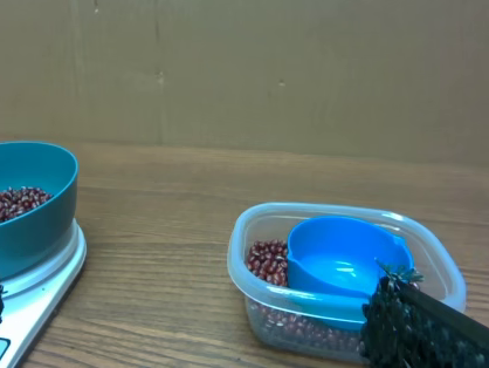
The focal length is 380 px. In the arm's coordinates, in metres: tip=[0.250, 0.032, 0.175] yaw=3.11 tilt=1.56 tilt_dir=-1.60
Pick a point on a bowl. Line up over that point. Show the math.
Bowl: pixel (2, 249)
Spot straight below the gripper: below the picture
Offset right in the picture ≈ -0.142 m
Offset up in the picture ≈ 0.153 m
Picture right, in the arm's axes = (cos(yaw), sin(yaw)) = (cos(3.11), sin(3.11)) = (-1.000, 0.032)
Picture up, in the arm's axes = (-sin(yaw), cos(yaw)) = (-0.032, -1.000)
Move = offset right × picture right + offset up × picture up = -0.142 × (-1.000, 0.032) + 0.153 × (-0.032, -1.000) = (0.137, -0.158) m
Goal = tip + move = (0.250, 0.032) + (0.137, -0.158) = (0.387, -0.126) m
Distance to move = √(0.137² + (-0.158)²) = 0.209 m
Lined up already (within 0.02 m)? 0.209 ≥ 0.02, so no
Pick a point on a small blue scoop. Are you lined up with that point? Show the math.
Small blue scoop: pixel (338, 245)
Spot straight below the gripper: below the picture
Offset right in the picture ≈ 0.121 m
Offset up in the picture ≈ 0.182 m
Picture right, in the arm's axes = (cos(yaw), sin(yaw)) = (cos(3.11), sin(3.11)) = (-1.000, 0.032)
Picture up, in the arm's axes = (-sin(yaw), cos(yaw)) = (-0.032, -1.000)
Move = offset right × picture right + offset up × picture up = 0.121 × (-1.000, 0.032) + 0.182 × (-0.032, -1.000) = (-0.127, -0.178) m
Goal = tip + move = (0.250, 0.032) + (-0.127, -0.178) = (0.123, -0.146) m
Distance to move = √((-0.127)² + (-0.178)²) = 0.219 m
Lined up (within 0.02 m)? 0.219 ≥ 0.02, so no
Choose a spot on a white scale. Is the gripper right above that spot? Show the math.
White scale: pixel (36, 287)
Spot straight below the gripper: below the picture
Offset right in the picture ≈ -0.133 m
Offset up in the picture ≈ 0.170 m
Picture right, in the arm's axes = (cos(yaw), sin(yaw)) = (cos(3.11), sin(3.11)) = (-1.000, 0.032)
Picture up, in the arm's axes = (-sin(yaw), cos(yaw)) = (-0.032, -1.000)
Move = offset right × picture right + offset up × picture up = -0.133 × (-1.000, 0.032) + 0.170 × (-0.032, -1.000) = (0.128, -0.174) m
Goal = tip + move = (0.250, 0.032) + (0.128, -0.174) = (0.378, -0.142) m
Distance to move = √(0.128² + (-0.174)²) = 0.216 m
Lined up (within 0.02 m)? 0.216 ≥ 0.02, so no
